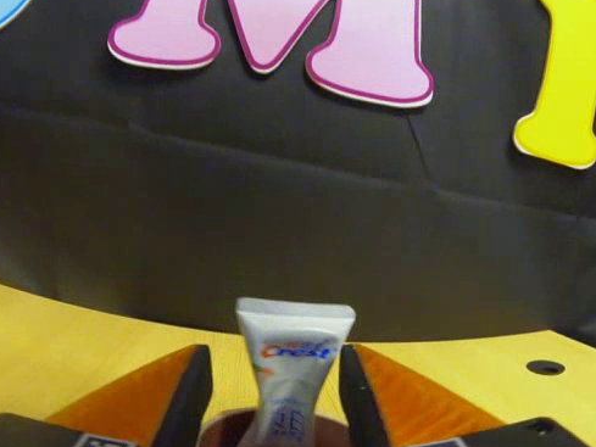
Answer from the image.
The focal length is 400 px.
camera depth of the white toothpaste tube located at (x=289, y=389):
6.1 inches
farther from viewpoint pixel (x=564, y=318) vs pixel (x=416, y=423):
Pixel (x=564, y=318)
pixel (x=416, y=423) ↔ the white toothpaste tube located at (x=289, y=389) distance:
3.0 inches
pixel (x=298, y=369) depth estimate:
6.1 inches
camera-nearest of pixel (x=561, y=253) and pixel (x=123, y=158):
Pixel (x=123, y=158)
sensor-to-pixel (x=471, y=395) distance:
14.0 inches
